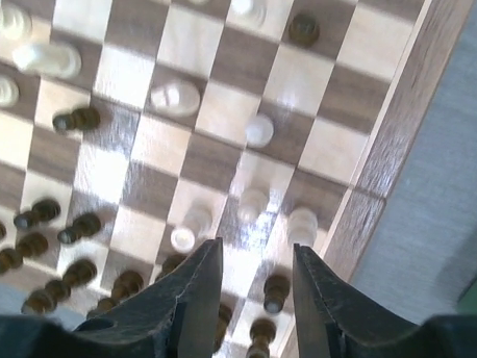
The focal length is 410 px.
Which half, bottom or top, does the dark pawn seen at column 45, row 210 occupy after the frame is given a three-quarter turn anticlockwise? top
If a tool sits on the left side of the dark pawn in the camera's view and pushes it sideways, will the dark pawn move away from the gripper? no
